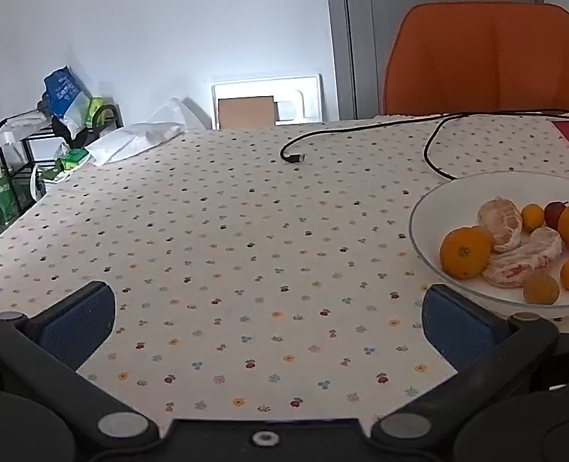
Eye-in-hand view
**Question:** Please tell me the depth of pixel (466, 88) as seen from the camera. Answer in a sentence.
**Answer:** Measured from the camera, pixel (466, 88) is 86.8 centimetres away.

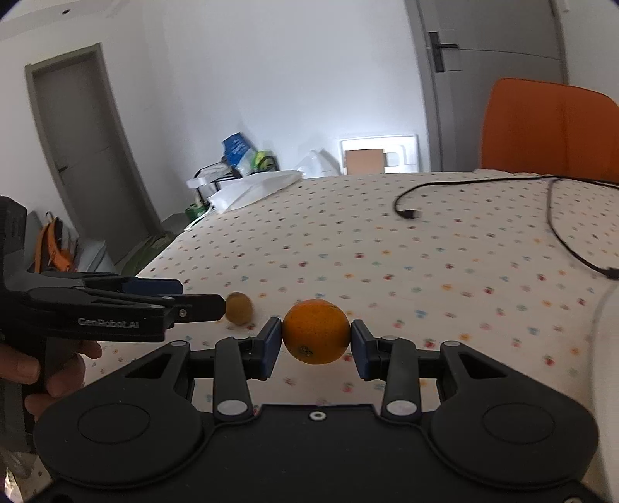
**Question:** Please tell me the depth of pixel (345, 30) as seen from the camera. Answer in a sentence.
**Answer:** Measured from the camera, pixel (345, 30) is 125.2 centimetres away.

